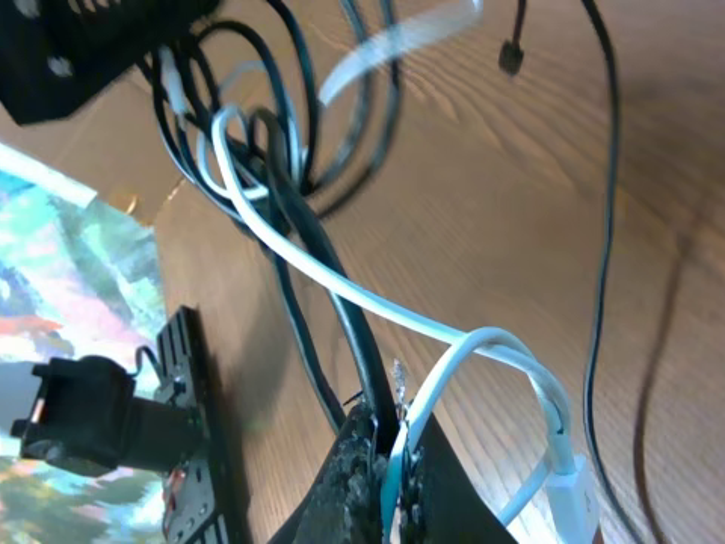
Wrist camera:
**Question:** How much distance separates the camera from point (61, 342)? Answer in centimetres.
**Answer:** ~102.8 cm

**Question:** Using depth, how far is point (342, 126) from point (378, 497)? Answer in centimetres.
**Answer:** ~58.2 cm

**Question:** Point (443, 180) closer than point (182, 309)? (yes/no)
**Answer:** yes

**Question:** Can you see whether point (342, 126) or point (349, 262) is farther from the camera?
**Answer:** point (342, 126)

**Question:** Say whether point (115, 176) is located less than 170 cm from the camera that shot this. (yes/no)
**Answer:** yes

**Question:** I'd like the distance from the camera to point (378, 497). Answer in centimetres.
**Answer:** ~6.7 cm

